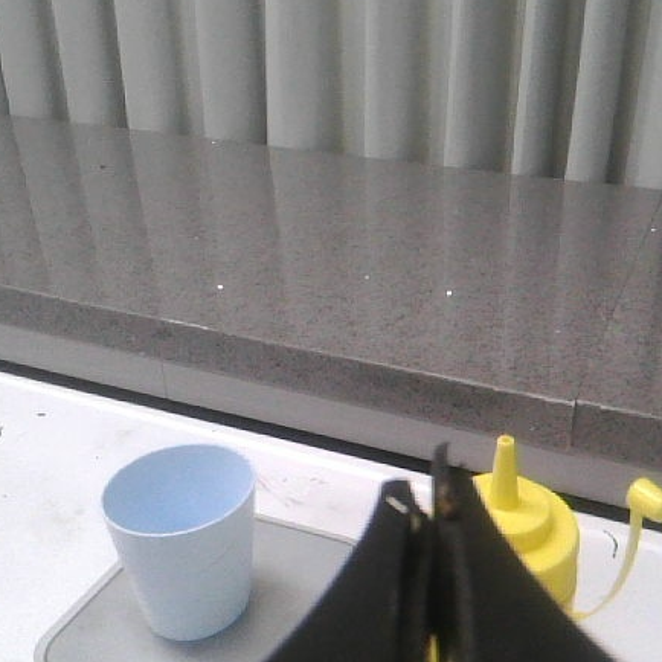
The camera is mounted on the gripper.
Measured from the camera's view, what's the offset of the cup near x=183, y=537 from the bottle near x=537, y=523 in left/right, up/down and forward/back?
a. 16 centimetres to the left, 2 centimetres down, 7 centimetres forward b. 16 centimetres to the right, 2 centimetres down, 7 centimetres forward c. 16 centimetres to the right, 2 centimetres up, 7 centimetres forward d. 16 centimetres to the left, 2 centimetres up, 7 centimetres forward
Answer: a.
Does the cup measure narrower than 10 centimetres?
a. No b. Yes
Answer: b.
